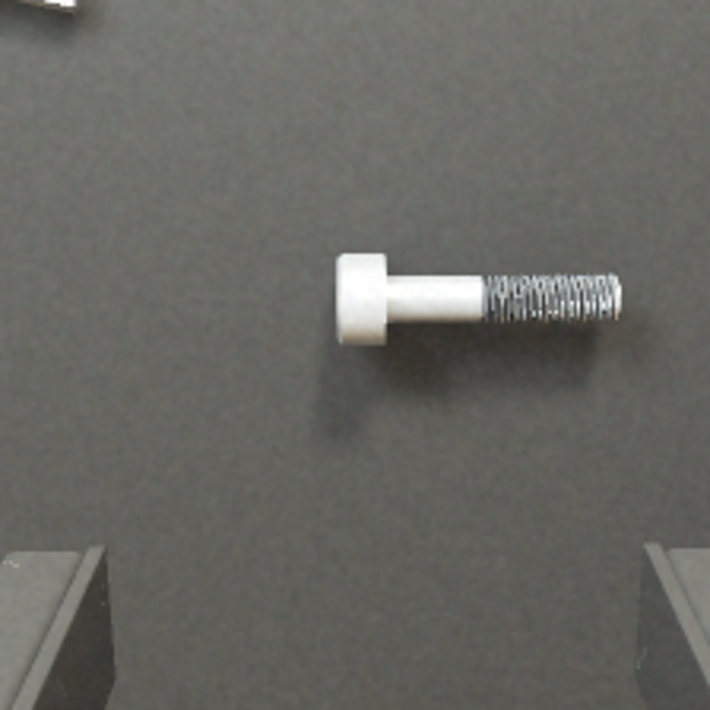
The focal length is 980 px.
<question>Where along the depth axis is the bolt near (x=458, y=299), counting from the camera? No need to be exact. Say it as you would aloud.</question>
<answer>eight inches</answer>
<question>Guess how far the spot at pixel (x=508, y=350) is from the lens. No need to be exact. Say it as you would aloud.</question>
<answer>nine inches</answer>
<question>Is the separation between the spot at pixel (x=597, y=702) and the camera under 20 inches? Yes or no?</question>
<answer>yes</answer>
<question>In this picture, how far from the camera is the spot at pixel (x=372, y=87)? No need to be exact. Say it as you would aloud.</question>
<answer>eight inches</answer>
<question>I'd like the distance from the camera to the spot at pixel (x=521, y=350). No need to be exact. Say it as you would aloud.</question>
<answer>nine inches</answer>
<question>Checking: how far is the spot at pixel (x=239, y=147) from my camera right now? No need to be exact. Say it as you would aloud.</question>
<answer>eight inches</answer>
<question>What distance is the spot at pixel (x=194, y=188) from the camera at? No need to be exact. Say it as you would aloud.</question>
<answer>eight inches</answer>
